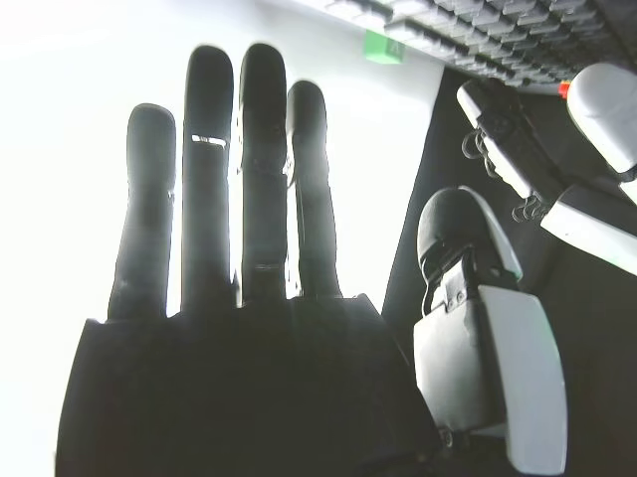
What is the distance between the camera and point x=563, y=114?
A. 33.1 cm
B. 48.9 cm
B

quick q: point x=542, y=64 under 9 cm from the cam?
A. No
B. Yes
A

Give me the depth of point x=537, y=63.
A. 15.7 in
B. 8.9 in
B

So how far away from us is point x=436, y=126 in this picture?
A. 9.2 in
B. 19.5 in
B

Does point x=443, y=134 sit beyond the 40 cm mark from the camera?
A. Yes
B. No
A

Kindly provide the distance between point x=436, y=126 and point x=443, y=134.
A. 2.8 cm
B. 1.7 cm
B

